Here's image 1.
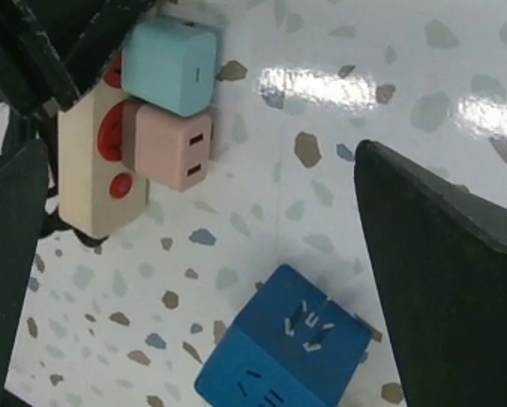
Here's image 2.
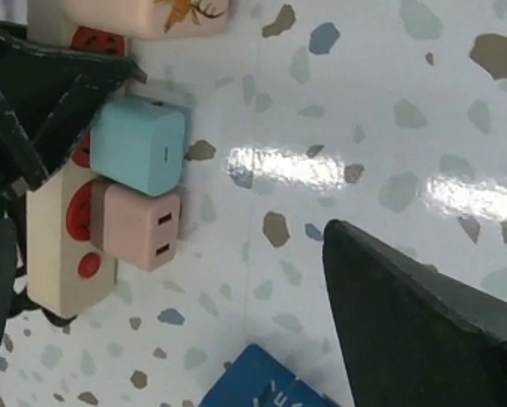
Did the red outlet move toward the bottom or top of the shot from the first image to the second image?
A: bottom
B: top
A
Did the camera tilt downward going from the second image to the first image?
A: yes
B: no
A
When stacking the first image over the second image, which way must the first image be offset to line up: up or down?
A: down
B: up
A
